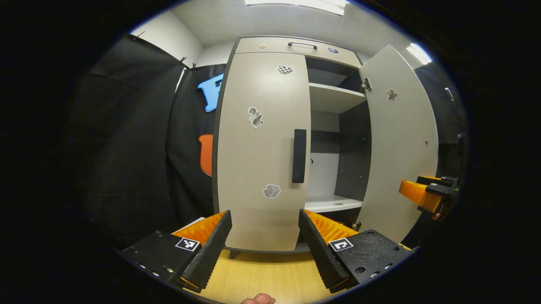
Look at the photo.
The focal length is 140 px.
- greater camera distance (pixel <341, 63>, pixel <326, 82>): Pixel <326, 82>
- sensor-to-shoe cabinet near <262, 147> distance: 342 millimetres
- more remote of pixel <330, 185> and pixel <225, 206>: Pixel <330, 185>
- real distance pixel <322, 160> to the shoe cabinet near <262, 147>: 410 millimetres
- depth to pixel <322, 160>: 636 millimetres
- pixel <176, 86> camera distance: 660 millimetres
